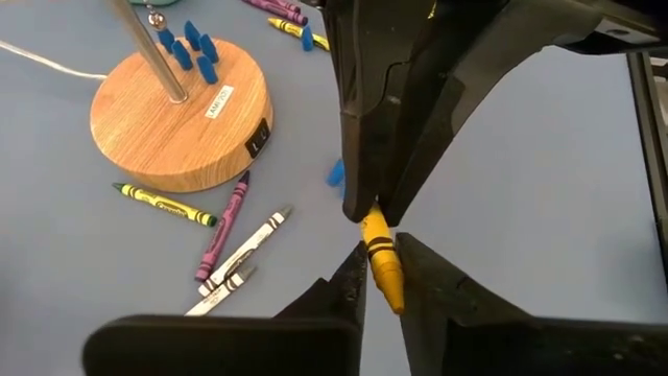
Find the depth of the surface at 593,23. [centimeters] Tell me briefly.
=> Somewhere near 8.6cm.
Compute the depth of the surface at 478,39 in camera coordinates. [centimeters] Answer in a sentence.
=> The surface at 478,39 sits about 8.9cm away.
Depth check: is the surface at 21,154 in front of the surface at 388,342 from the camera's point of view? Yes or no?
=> no
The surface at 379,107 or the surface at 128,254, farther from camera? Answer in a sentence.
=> The surface at 128,254 is the farther one.
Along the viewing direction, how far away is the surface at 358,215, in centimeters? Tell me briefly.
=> About 11.3cm.
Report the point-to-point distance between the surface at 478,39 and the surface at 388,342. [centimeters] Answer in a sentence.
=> My estimate is 19.5cm.
